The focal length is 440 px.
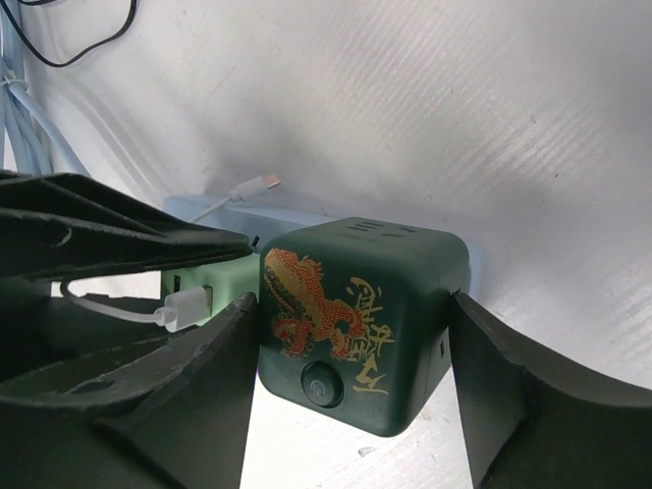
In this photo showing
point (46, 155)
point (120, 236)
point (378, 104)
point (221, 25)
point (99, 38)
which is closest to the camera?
point (120, 236)

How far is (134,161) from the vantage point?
0.29 metres

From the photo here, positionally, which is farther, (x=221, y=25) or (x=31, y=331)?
(x=221, y=25)

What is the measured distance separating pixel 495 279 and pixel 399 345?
9.1 centimetres

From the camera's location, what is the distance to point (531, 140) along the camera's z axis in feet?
0.55

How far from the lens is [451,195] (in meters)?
0.19

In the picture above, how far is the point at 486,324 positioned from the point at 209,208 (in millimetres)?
182

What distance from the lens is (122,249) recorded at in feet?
0.49

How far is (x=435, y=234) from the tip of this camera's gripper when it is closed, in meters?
0.04

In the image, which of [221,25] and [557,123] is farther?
[221,25]

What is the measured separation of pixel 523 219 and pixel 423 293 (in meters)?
0.09

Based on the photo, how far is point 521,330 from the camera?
0.18 m

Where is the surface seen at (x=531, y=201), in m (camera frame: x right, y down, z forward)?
(0.084, -0.018, 0.171)

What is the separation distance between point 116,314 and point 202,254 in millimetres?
36

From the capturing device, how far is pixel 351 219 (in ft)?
0.55

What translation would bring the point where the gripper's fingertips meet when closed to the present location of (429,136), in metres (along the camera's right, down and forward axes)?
(0.035, -0.065, 0.039)

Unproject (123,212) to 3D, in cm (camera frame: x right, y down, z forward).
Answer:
(-8.2, -1.3, 18.4)

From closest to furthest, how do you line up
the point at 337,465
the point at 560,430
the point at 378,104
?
the point at 560,430, the point at 378,104, the point at 337,465

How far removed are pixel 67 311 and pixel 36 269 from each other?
0.153ft

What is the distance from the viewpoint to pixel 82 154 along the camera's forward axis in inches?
12.47

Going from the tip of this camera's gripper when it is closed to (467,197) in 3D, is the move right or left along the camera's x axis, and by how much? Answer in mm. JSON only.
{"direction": "right", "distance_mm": 51}

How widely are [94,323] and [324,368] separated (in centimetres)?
9.7

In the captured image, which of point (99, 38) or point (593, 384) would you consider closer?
point (593, 384)

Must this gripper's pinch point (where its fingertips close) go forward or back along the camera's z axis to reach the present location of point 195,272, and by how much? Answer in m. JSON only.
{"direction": "forward", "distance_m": 0.020}

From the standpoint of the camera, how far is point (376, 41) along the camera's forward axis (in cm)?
19.2

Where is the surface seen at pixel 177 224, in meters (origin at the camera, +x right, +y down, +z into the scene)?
(-0.062, -0.009, 0.189)

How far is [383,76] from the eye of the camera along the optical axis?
0.634 ft
